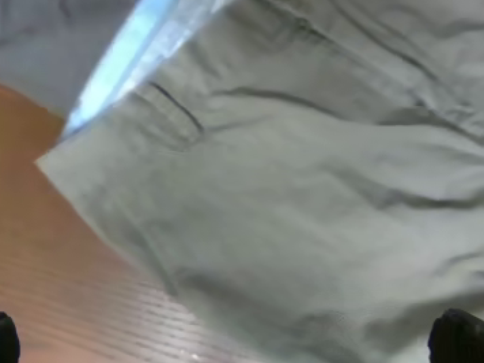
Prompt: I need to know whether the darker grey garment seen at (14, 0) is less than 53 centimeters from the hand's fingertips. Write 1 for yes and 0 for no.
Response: 1

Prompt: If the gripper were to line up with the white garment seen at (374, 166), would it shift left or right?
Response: right

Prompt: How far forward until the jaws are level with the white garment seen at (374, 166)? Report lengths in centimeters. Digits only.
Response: 21.4

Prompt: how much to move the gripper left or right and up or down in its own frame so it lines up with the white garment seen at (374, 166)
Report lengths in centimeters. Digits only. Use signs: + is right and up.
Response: 10.6, -5.8

